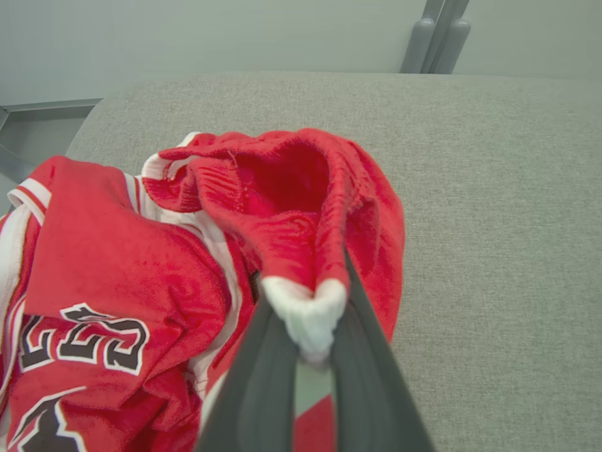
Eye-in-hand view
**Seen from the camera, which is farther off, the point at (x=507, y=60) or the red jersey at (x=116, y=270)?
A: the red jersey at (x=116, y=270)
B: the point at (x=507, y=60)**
B

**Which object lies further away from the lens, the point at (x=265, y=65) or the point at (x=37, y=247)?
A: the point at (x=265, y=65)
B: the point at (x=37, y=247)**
A

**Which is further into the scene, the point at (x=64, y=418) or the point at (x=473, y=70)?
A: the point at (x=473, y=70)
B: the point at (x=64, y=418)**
A

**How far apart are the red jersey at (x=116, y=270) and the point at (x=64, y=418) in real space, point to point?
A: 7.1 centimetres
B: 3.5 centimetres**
A

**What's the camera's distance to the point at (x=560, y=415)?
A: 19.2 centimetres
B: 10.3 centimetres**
A

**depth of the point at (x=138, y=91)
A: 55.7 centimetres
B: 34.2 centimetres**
B

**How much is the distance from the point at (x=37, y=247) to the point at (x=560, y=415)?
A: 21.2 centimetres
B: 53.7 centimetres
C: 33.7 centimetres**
C

